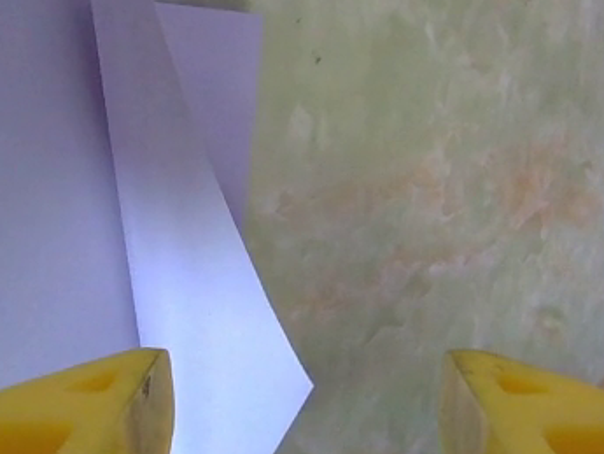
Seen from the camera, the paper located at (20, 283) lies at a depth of 6 in.
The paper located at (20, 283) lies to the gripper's left.
